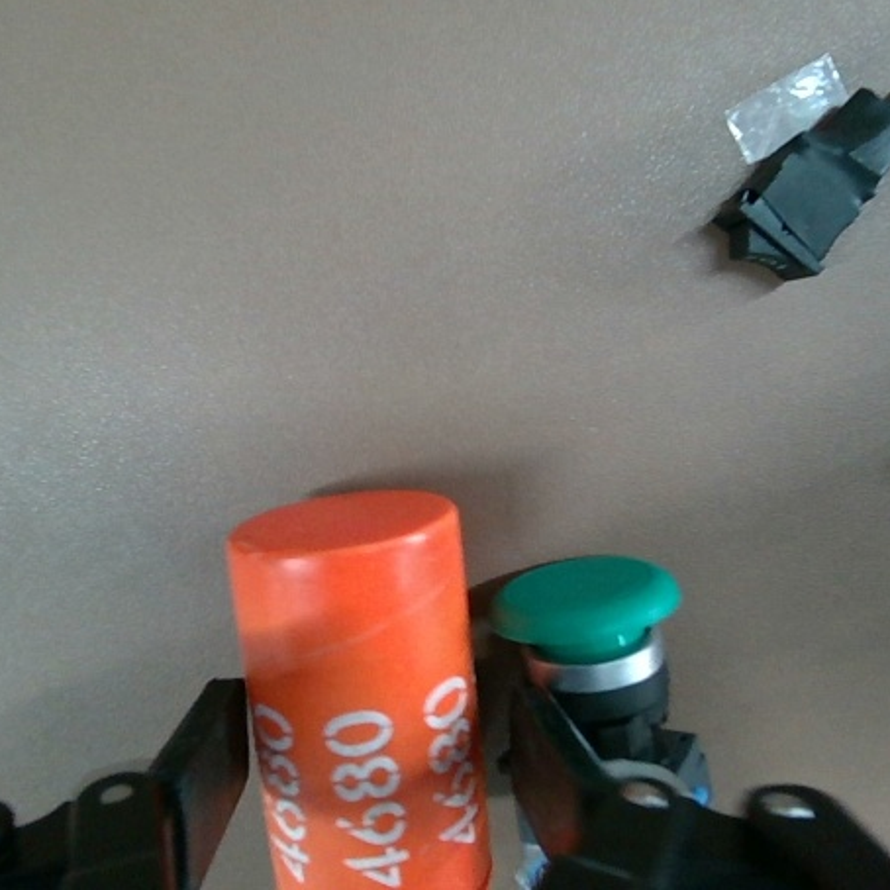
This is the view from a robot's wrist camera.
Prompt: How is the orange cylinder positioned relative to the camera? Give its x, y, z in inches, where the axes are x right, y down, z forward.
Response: (-0.6, 1.0, 5.2)

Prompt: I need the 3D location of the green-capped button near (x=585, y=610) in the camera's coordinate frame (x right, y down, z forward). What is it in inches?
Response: (1.2, 1.4, 5.9)

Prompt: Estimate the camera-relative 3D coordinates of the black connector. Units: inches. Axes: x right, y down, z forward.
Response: (2.9, -1.8, 5.8)

